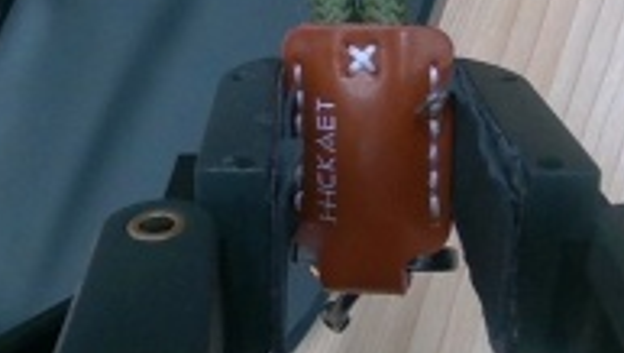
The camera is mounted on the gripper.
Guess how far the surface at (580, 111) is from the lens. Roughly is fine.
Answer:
266 mm.
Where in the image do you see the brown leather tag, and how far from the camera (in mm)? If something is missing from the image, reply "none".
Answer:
(366, 150), 99 mm
